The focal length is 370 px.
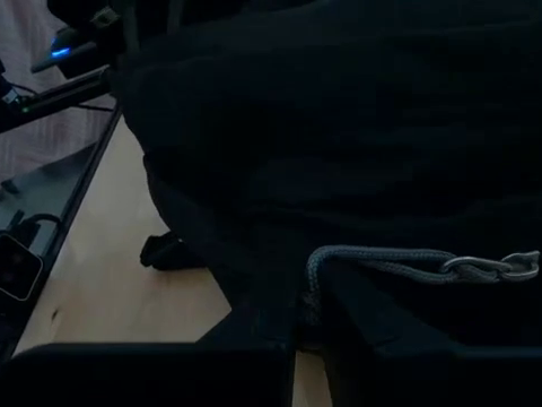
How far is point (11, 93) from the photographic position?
657 millimetres

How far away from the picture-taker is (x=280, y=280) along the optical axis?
83 mm

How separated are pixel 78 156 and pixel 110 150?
2255 mm

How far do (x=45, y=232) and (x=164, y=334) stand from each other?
0.647 feet

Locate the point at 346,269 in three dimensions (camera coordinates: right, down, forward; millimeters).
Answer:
(19, 17, 92)

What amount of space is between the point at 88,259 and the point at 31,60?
218.8 cm

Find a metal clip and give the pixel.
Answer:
[494, 268]

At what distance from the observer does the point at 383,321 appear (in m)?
0.07

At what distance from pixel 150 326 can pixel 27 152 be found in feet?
8.55

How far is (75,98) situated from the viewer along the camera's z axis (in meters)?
0.63

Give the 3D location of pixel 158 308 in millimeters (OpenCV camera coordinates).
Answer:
(-76, 71, 249)

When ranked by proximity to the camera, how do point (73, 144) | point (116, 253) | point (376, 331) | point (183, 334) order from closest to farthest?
point (376, 331), point (183, 334), point (116, 253), point (73, 144)

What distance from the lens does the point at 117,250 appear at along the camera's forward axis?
309 millimetres

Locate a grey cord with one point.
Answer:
(381, 262)

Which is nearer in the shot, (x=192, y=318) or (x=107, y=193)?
(x=192, y=318)

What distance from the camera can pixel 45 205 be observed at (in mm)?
2197

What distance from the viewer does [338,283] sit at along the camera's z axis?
0.269ft

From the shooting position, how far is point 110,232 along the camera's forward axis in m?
0.33
